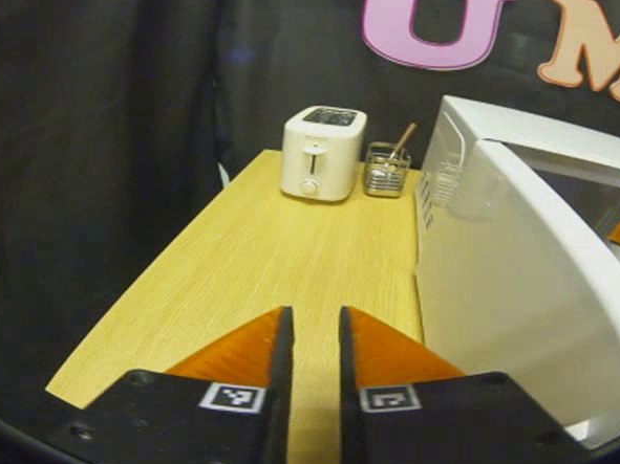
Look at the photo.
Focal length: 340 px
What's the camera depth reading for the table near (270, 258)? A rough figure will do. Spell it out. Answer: Forty-three centimetres
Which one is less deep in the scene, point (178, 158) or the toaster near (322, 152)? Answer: The toaster near (322, 152)
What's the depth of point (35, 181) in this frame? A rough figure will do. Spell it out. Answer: Thirty-five centimetres
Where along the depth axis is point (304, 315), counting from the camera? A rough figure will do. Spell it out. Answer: Thirty-five centimetres
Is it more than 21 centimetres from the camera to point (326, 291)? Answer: Yes
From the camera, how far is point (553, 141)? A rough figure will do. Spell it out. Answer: Twenty-eight centimetres
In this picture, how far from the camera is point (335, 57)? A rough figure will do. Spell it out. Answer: Fifty-nine centimetres
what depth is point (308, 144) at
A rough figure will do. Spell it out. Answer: Forty-nine centimetres
